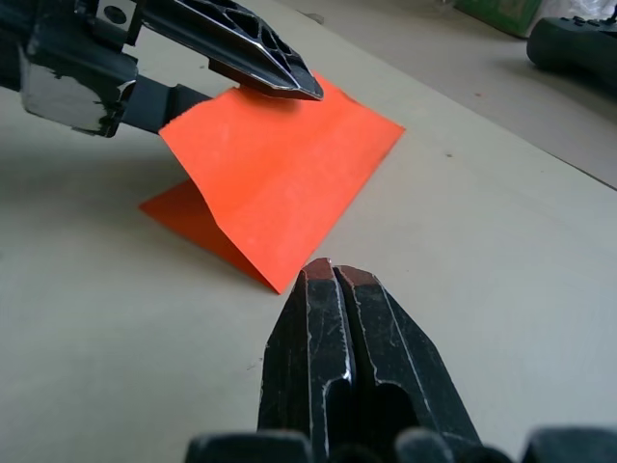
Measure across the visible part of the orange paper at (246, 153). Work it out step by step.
Physical size ≈ 7.5 cm
Endpoints: (183, 114), (341, 212)
Apparent size = √((341 − 183)² + (212 − 114)²) = 186 px
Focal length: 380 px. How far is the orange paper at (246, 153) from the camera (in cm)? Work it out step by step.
Depth = focal length × physical size / apparent size = 380 × 7.5 / 186 = 15.3 cm
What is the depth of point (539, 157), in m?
0.224
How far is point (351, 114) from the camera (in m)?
0.193
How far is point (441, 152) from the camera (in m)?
0.216
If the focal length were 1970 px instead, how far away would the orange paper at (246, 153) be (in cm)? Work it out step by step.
Depth = focal length × physical size / apparent size = 1970 × 7.5 / 186 = 79.4 cm
